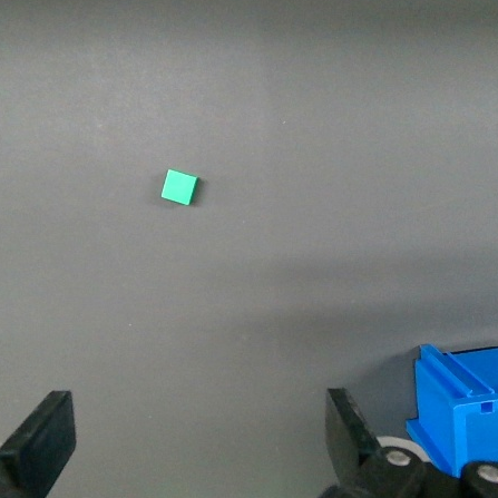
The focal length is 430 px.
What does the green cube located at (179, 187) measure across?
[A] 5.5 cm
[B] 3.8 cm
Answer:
[B]
